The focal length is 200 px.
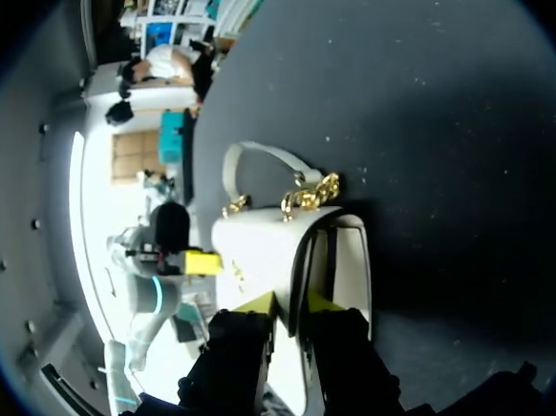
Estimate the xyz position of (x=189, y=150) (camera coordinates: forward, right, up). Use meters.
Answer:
(1.239, -0.596, 0.390)

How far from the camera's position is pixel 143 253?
0.883ft

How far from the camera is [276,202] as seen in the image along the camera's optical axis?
188 millimetres

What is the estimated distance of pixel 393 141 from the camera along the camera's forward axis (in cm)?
8.6

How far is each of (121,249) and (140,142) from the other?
10.122ft

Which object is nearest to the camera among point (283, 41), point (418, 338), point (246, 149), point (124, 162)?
point (418, 338)

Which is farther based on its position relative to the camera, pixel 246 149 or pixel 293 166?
pixel 246 149

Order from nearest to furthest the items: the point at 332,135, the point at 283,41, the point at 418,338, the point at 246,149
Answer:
1. the point at 418,338
2. the point at 332,135
3. the point at 283,41
4. the point at 246,149

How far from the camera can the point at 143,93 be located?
2.32 metres

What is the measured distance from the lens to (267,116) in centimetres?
19.5

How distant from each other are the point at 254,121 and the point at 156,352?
376.3cm

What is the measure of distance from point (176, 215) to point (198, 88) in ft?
5.42

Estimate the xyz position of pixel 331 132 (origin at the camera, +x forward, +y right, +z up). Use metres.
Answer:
(0.123, 0.034, 0.050)

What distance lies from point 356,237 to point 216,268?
0.17 metres

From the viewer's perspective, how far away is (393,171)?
8.9cm

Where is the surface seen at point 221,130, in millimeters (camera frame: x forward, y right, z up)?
(348, -106, 144)

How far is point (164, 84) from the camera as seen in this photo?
7.877 feet

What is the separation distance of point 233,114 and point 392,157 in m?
0.26

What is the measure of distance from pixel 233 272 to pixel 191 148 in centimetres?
129.3

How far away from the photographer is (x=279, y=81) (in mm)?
169

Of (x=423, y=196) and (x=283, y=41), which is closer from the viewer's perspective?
(x=423, y=196)

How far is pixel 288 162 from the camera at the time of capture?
0.14 metres

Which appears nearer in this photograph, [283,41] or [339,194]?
[339,194]
